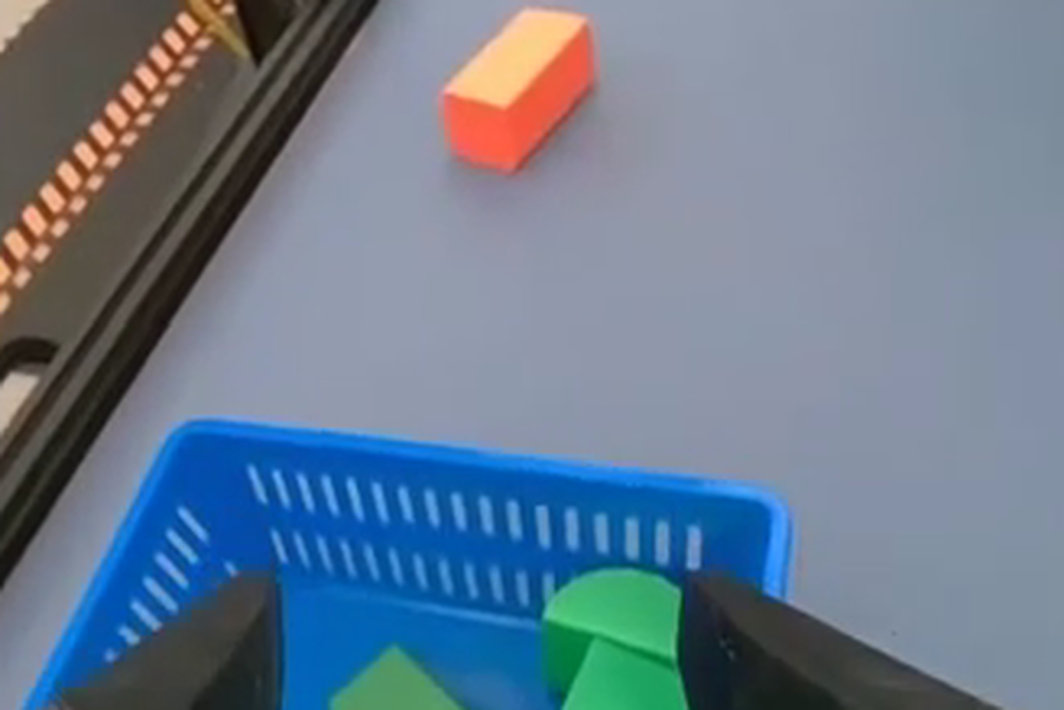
I'm curious how long the salmon block is. I need it in inches. Format: JSON
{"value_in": 2.7}
How far is the blue slatted plastic tray from where the picture was taken? I need it in inches. Format: JSON
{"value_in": 10.8}
Find the true width of the salmon block. I need it in inches. Format: JSON
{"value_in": 1.5}
